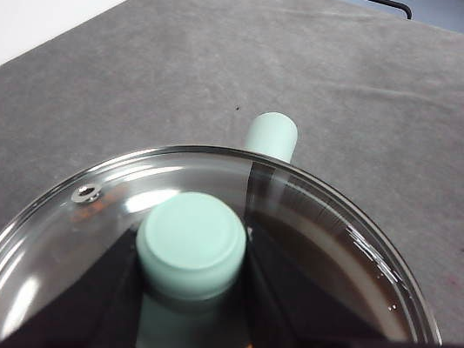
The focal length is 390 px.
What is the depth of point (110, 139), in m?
0.419
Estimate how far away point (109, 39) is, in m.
0.572
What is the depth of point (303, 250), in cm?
16.0
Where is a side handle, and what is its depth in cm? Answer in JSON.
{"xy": [272, 137], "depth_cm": 24.6}
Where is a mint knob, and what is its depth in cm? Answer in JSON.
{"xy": [190, 244], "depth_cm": 10.4}
